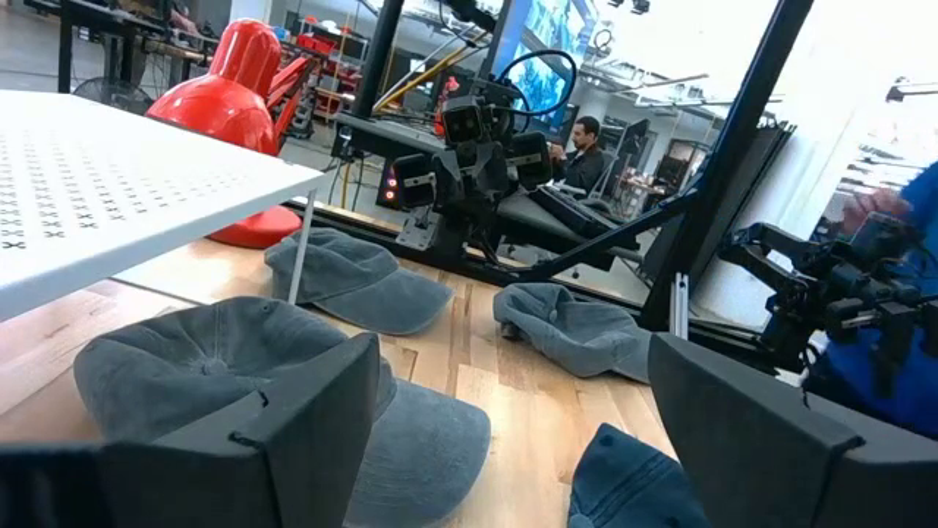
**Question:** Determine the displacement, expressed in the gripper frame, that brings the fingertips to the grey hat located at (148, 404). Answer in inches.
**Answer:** 7.9 in left, 4.5 in down and 5.3 in forward, gripper frame.

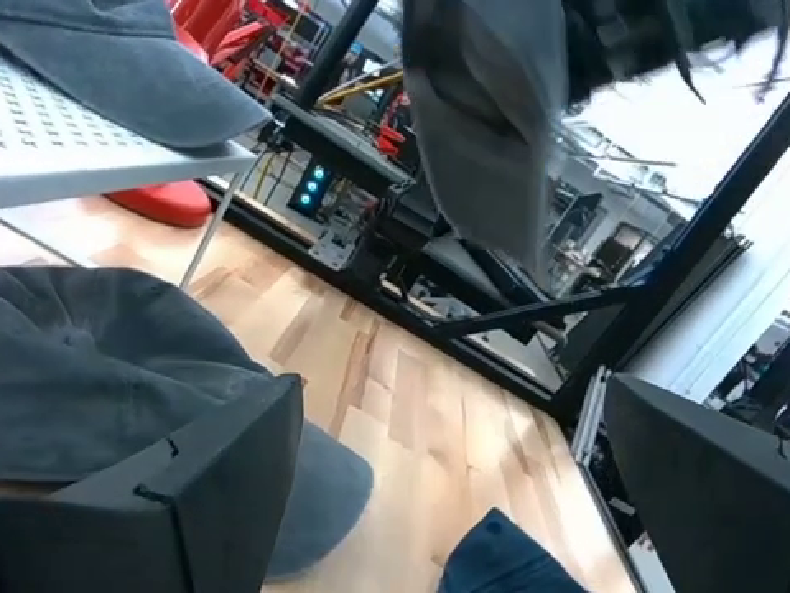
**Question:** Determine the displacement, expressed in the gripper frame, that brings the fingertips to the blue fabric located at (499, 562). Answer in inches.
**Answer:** 1.8 in right, 8.3 in down and 6.3 in forward, gripper frame.

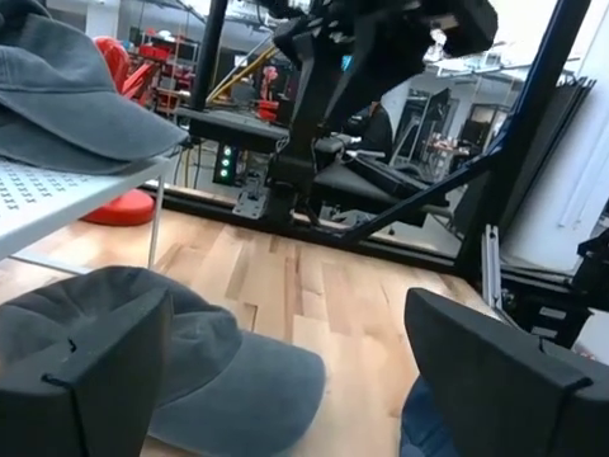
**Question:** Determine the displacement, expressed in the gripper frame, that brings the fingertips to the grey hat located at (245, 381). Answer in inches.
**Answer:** 0.7 in left, 6.3 in down and 6.3 in forward, gripper frame.

